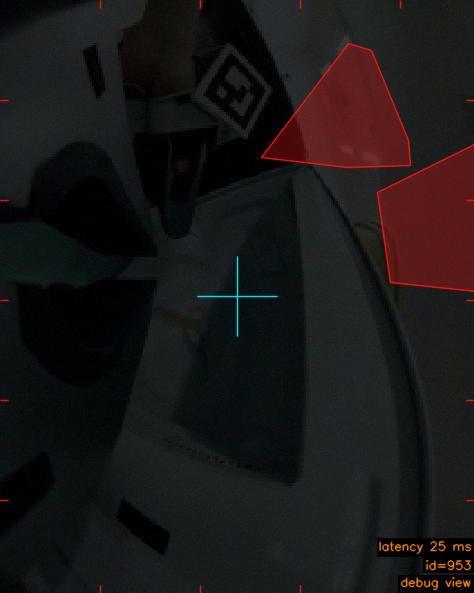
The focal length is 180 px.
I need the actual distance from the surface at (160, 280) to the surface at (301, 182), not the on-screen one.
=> around 20.9 centimeters
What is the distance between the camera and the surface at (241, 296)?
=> around 42.1 centimeters
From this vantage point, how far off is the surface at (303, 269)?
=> around 8.6 centimeters
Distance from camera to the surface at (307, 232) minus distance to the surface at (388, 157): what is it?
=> around -149.1 centimeters
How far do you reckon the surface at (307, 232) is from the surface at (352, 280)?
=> around 4.9 centimeters
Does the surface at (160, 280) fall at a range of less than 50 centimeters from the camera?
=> yep
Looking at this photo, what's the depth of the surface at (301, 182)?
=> around 17.0 centimeters
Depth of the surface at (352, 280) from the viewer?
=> around 7.0 centimeters
